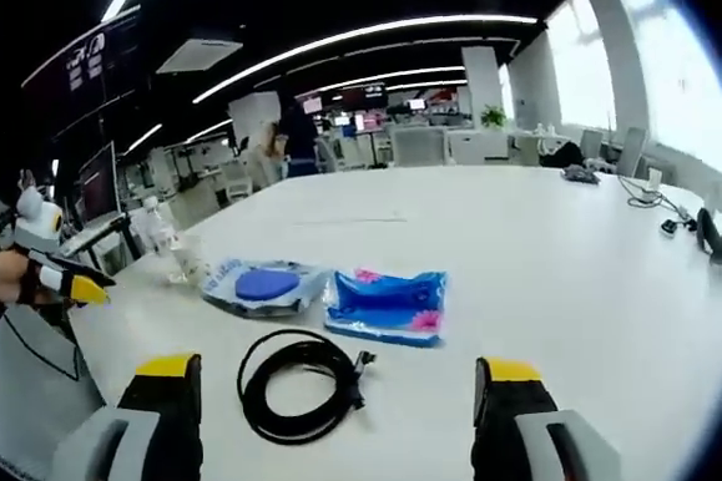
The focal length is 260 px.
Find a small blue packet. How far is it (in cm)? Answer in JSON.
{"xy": [389, 304], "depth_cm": 28.2}
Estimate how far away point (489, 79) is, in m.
3.924
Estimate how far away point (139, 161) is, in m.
4.271
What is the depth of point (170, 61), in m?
2.205
